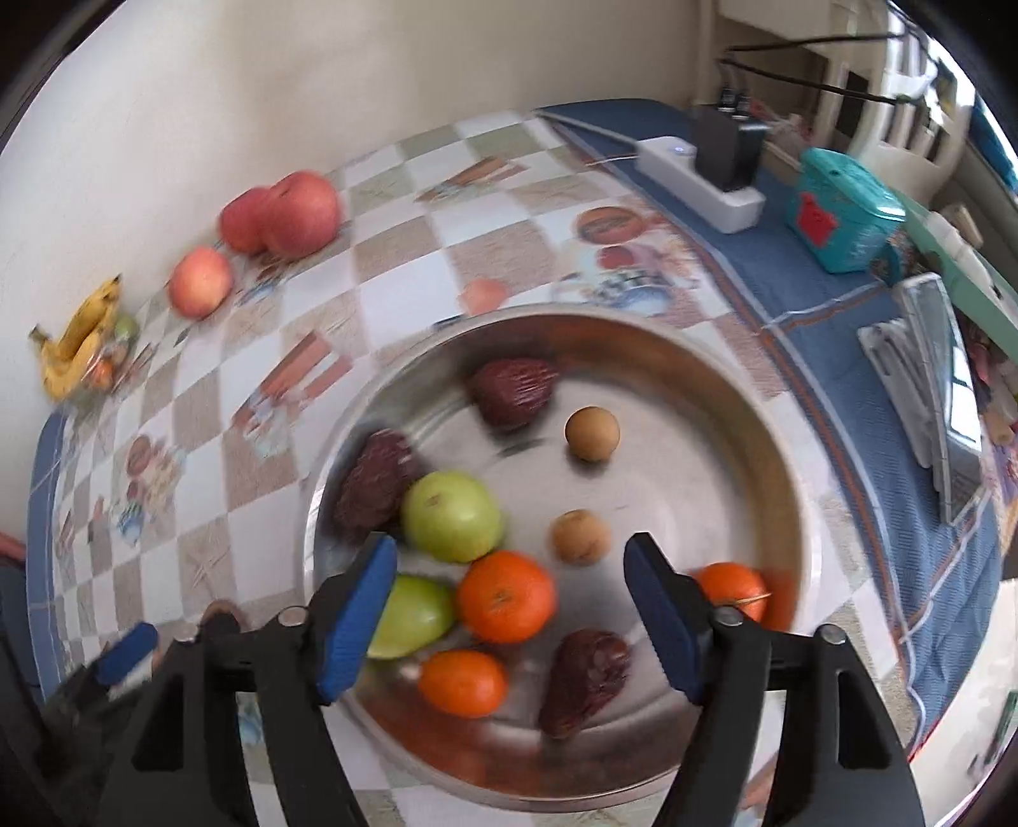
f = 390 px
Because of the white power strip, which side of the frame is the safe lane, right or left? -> Left.
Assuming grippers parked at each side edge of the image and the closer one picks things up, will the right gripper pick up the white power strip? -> Yes.
